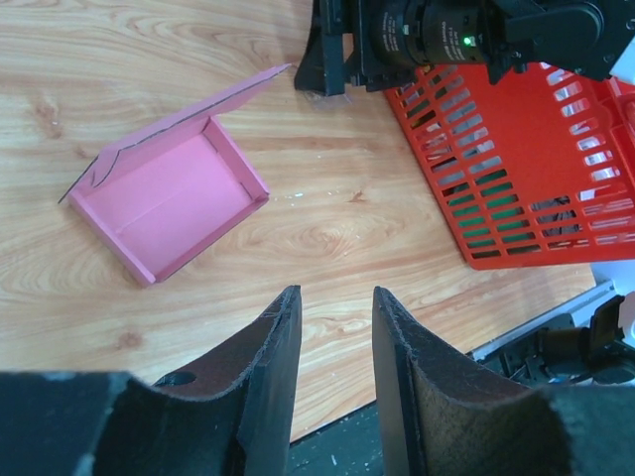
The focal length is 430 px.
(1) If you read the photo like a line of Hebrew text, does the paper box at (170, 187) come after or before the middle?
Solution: after
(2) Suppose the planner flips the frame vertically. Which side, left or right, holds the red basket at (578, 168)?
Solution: right
